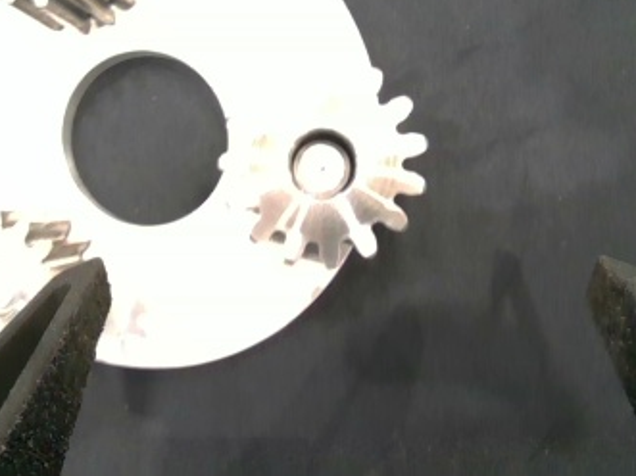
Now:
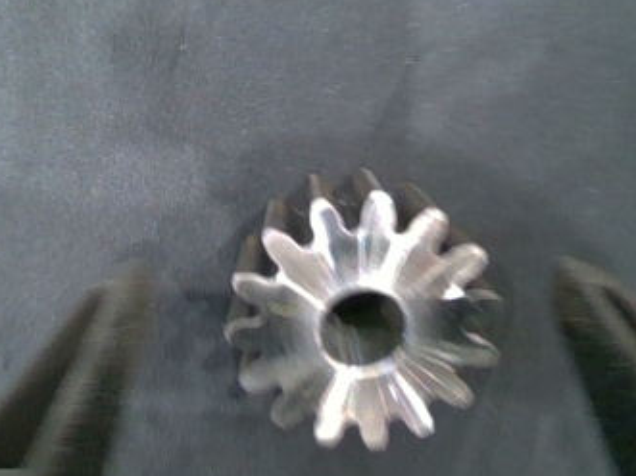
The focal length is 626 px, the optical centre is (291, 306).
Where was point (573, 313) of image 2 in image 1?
on the gripper
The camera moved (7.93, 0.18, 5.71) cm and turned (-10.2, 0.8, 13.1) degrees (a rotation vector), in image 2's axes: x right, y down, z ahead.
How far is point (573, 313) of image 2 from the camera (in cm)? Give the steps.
In image 1: it moves with the camera, so can't triangulate
Estimated depth ~ 11.1 cm
